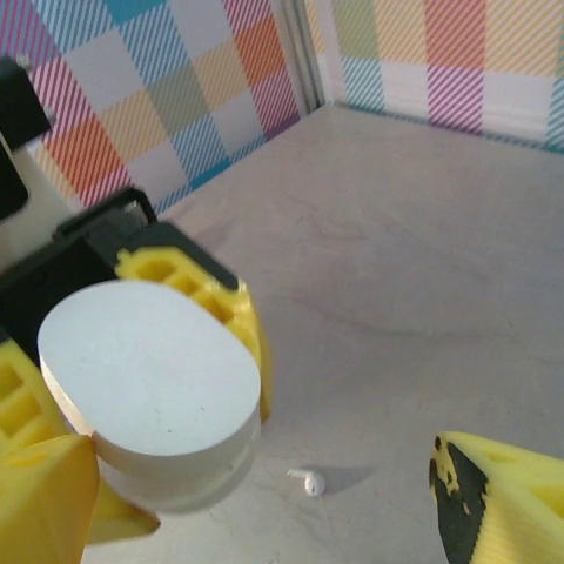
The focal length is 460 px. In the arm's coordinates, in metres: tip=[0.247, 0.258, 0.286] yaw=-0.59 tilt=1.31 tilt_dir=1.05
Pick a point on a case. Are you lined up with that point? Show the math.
Case: pixel (149, 370)
Where the gripper would land if lowered vertically: (262, 457)
Error right in the image ≈ -0.022 m
Error up in the image ≈ 0.017 m
Image right, in the arm's axes = (cos(yaw), sin(yaw)) = (cos(-0.59), sin(-0.59)) = (0.831, -0.556)
Image up, in the arm's axes = (-sin(yaw), cos(yaw)) = (0.556, 0.831)
Move = error right × image right + error up × image up = -0.022 × (0.831, -0.556) + 0.017 × (0.556, 0.831) = (-0.009, 0.026) m
Goal = tip + move = (0.247, 0.258) + (-0.009, 0.026) = (0.238, 0.284) m
Distance to move = √((-0.009)² + 0.026²) = 0.028 m
Lined up (within 0.02 m)? 0.028 ≥ 0.02, so no
